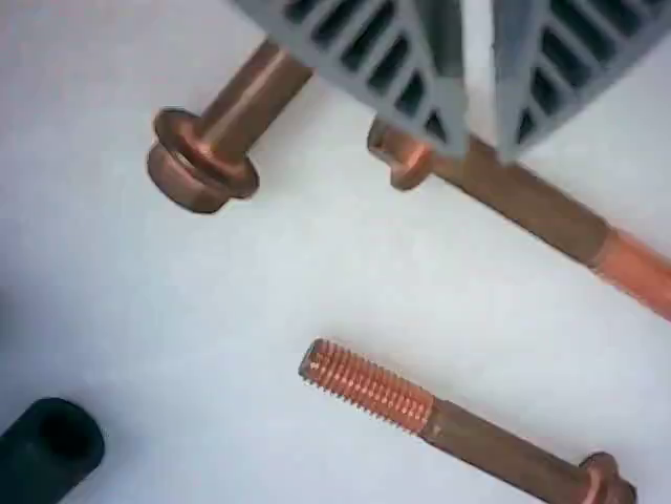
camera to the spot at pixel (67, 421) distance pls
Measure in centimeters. 15.5 cm
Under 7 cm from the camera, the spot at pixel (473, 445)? no
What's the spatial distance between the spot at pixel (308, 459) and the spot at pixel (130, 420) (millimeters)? 62 mm
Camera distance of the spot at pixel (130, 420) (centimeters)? 16.2 cm
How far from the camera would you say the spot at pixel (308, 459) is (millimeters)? 160 mm
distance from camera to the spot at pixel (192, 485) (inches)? 6.1 in
